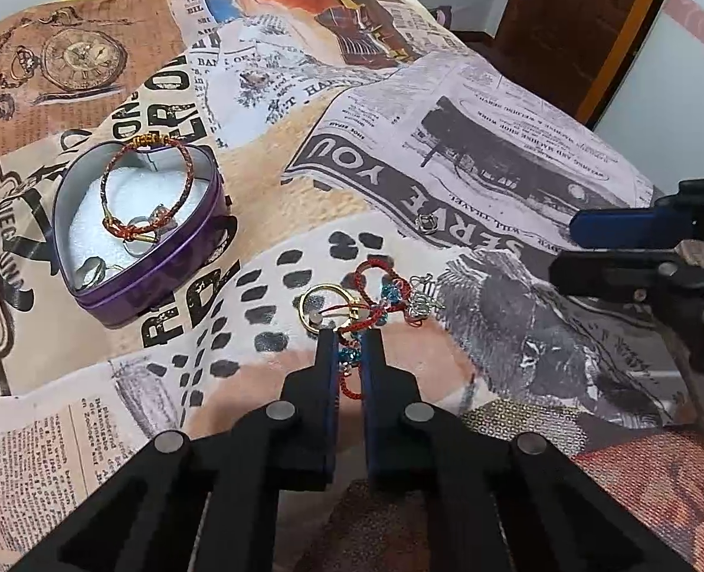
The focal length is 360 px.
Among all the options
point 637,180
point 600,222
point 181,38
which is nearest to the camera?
point 600,222

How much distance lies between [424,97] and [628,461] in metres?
0.253

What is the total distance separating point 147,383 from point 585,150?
13.48 inches

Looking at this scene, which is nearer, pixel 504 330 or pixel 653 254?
pixel 653 254

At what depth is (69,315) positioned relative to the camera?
0.154m

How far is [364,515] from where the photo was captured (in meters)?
0.090

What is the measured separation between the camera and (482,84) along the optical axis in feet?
0.909

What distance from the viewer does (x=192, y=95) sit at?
248mm

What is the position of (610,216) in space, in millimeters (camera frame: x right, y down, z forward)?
(113, -27, 127)

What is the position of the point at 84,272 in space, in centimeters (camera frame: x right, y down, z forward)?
(-13.1, -0.3, 14.2)

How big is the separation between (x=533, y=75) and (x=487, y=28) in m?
0.459

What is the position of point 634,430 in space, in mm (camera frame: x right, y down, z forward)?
(105, 58, 97)

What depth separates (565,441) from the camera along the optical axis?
0.101m

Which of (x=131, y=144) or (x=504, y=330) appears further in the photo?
(x=131, y=144)

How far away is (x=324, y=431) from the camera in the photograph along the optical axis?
0.079 m

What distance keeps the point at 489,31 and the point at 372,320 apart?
229.8 cm

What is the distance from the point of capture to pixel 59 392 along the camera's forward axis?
13.2 centimetres

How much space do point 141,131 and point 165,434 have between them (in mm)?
228

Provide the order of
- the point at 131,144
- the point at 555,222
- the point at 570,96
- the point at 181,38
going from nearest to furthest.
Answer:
the point at 131,144
the point at 555,222
the point at 181,38
the point at 570,96

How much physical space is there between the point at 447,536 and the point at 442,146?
0.207 metres

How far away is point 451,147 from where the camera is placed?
20.9 cm

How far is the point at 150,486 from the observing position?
2.18 inches

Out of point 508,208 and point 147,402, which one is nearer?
point 147,402
